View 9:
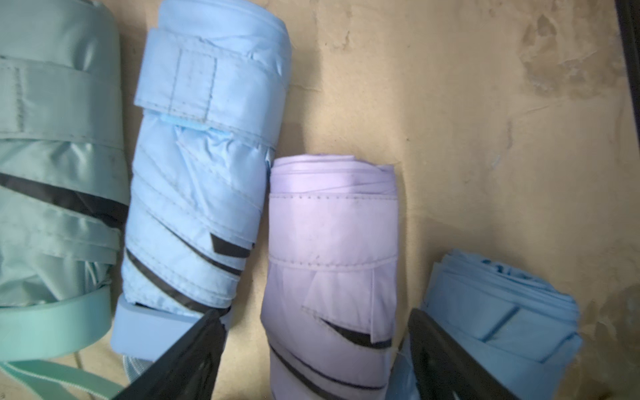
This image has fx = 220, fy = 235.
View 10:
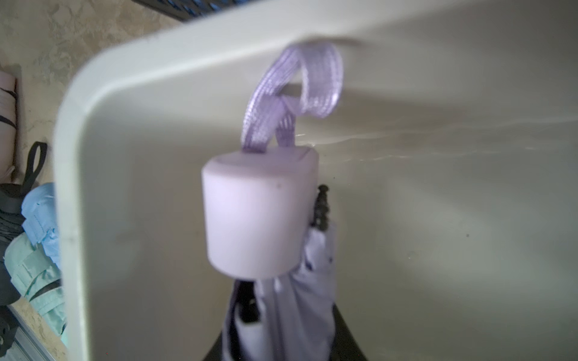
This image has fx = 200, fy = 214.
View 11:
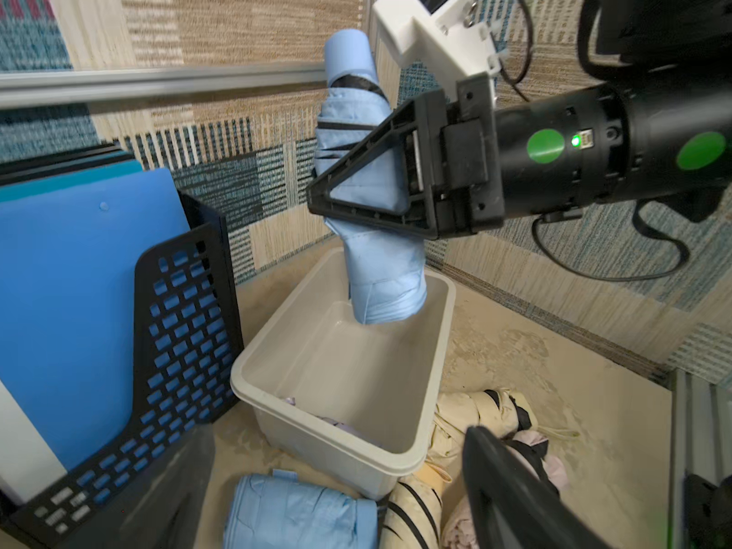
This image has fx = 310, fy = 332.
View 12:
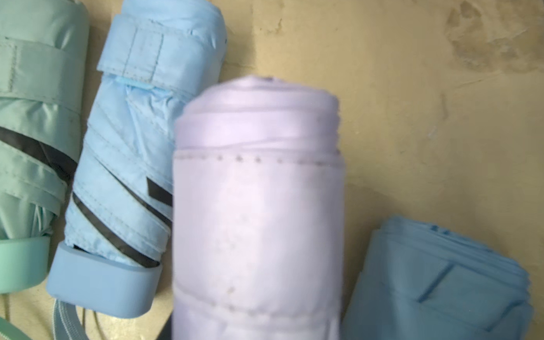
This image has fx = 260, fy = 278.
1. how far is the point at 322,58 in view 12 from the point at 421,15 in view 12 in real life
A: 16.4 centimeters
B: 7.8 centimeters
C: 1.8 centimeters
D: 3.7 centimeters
B
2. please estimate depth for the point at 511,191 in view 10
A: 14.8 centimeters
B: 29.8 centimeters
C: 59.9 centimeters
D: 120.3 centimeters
A
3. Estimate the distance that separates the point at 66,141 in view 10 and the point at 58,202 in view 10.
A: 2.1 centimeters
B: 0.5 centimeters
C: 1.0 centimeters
A
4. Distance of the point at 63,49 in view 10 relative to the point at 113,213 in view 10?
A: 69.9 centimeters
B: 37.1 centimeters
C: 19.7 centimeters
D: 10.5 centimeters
B
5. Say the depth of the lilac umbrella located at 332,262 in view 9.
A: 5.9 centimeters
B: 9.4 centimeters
B
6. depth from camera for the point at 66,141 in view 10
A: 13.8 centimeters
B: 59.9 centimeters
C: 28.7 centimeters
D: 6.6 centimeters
D
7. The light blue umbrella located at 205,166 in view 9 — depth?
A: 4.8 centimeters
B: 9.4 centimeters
B
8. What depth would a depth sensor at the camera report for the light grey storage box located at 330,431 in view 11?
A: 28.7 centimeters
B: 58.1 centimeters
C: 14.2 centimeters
A
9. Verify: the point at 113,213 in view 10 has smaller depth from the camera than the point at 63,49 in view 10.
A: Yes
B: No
A
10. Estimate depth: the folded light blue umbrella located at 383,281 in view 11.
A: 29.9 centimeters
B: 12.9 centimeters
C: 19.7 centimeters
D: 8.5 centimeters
C
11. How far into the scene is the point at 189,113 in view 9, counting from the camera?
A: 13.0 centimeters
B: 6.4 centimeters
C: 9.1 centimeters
C
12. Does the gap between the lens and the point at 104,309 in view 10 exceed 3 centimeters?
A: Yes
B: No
A
